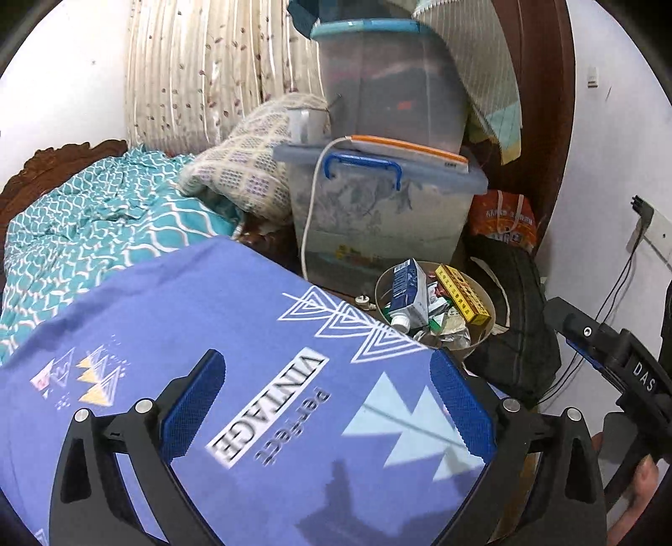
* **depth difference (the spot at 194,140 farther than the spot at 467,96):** 97.3 cm
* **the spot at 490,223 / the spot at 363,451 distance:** 113.5 cm
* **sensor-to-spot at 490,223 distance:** 98.9 cm
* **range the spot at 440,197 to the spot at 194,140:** 158.6 cm
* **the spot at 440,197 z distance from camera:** 44.1 cm
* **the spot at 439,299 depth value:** 38.2 cm
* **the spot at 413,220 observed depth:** 49.0 cm
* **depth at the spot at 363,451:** 20.7 cm
